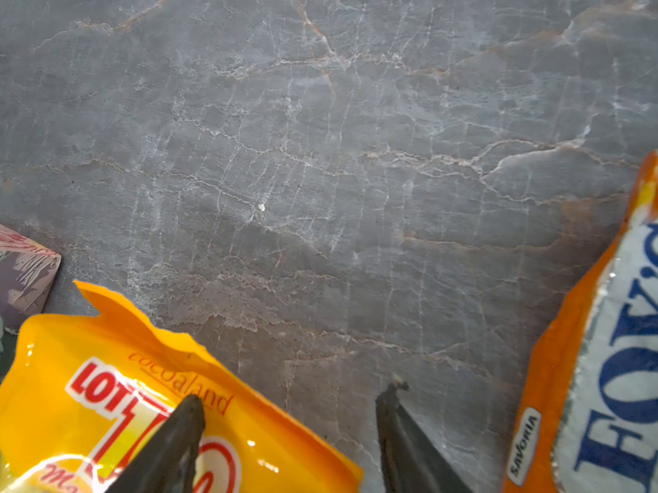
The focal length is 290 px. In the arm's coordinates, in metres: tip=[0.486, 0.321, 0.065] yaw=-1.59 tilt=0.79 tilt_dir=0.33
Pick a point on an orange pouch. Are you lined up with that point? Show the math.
Orange pouch: pixel (597, 455)
Where the gripper would land if lowered vertically: (317, 386)
Error right in the picture ≈ 0.090 m
Error up in the picture ≈ -0.011 m
Picture right, in the arm's axes = (cos(yaw), sin(yaw)) = (cos(-1.59), sin(-1.59)) = (-0.019, -1.000)
Picture up, in the arm's axes = (-sin(yaw), cos(yaw)) = (1.000, -0.019)
Move = error right × picture right + error up × picture up = 0.090 × (-0.019, -1.000) + (-0.011) × (1.000, -0.019) = (-0.013, -0.090) m
Target = tip + move = (0.486, 0.321) + (-0.013, -0.090) = (0.473, 0.231) m
Distance to move = √((-0.013)² + (-0.090)²) = 0.091 m
Lined up (within 0.02 m)? 0.091 ≥ 0.02, so no
